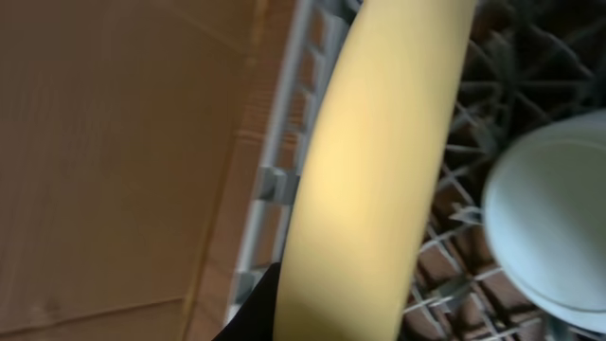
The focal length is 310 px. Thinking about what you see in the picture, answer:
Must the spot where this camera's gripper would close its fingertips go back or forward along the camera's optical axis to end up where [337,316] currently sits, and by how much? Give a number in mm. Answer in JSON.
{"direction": "back", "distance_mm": 37}

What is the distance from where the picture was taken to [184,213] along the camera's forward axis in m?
0.432

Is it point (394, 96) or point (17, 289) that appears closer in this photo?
point (394, 96)

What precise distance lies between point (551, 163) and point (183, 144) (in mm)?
388

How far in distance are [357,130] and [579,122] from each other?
14.8 cm

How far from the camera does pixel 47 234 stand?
317mm

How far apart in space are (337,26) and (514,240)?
0.791 ft

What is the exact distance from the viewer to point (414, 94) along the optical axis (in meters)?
0.061

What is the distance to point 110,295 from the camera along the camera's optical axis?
0.377 m

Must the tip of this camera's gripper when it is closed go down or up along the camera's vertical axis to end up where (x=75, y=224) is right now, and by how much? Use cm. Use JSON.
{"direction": "down", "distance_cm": 2.6}

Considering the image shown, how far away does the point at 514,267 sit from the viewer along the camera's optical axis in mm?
172

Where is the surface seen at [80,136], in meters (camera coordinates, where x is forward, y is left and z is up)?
(0.322, 0.239, 0.036)

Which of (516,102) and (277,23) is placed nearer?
(516,102)

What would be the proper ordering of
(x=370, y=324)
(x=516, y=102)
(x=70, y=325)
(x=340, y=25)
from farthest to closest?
(x=70, y=325)
(x=340, y=25)
(x=516, y=102)
(x=370, y=324)

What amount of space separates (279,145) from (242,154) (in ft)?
0.607

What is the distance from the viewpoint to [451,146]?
0.264 m

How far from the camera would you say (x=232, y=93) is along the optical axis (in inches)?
17.88

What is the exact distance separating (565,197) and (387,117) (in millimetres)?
139

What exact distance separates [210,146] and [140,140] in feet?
0.316

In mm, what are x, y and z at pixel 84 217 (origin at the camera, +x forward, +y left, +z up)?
(339, 246, -52)

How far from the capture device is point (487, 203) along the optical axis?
176 millimetres

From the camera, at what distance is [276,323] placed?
0.062 m

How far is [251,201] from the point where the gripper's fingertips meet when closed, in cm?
33.8

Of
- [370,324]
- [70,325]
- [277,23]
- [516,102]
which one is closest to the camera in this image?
[370,324]

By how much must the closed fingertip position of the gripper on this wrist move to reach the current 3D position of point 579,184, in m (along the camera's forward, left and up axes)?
(0.045, -0.128, 0.028)

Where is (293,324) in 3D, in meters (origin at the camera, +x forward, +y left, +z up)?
(0.061, 0.002, -0.031)
